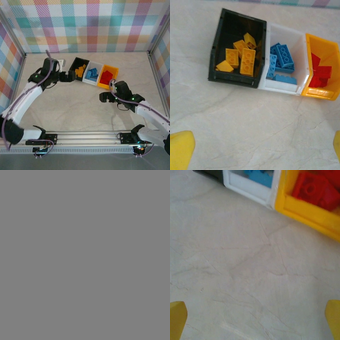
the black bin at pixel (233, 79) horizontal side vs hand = left
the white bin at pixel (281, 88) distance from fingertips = 271 mm
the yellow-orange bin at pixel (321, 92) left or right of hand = right
